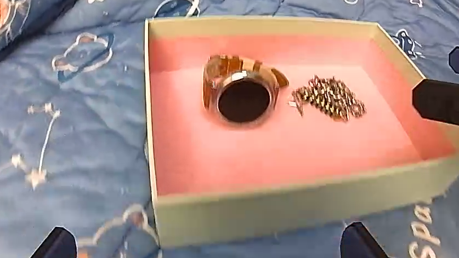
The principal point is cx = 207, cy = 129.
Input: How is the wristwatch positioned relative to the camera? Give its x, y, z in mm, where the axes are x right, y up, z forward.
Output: (21, 28, 211)
